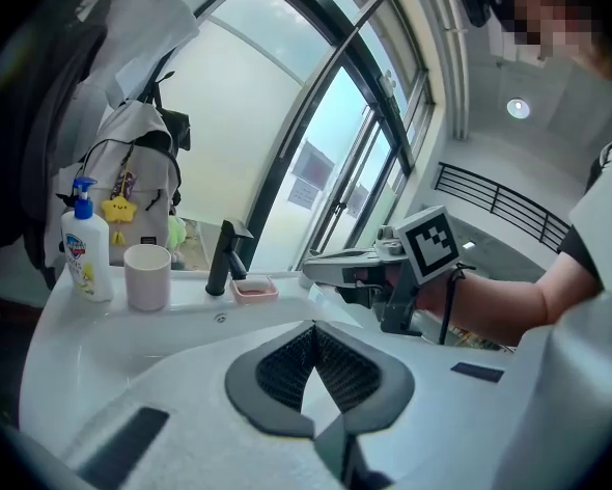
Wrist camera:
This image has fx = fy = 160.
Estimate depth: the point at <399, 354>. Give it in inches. 2.3 inches, roughly.
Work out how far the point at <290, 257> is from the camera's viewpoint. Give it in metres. Looks like 1.716 metres.
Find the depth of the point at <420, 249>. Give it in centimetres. The camera is 13.7 centimetres from the point at <420, 249>.
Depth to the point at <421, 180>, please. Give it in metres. Depth: 2.532 metres.
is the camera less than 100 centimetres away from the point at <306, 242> no
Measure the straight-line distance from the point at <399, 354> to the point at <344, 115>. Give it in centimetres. That's roughly 179.7 centimetres.
